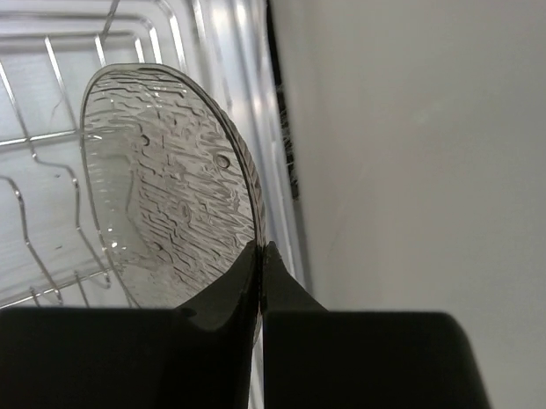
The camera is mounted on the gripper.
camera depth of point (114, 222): 21.8 cm
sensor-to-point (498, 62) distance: 22.4 cm
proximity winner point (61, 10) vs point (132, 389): point (132, 389)
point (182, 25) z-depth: 29.4 cm
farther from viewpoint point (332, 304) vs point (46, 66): point (332, 304)
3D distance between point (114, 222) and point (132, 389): 20.8 cm
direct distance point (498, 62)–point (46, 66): 31.1 cm
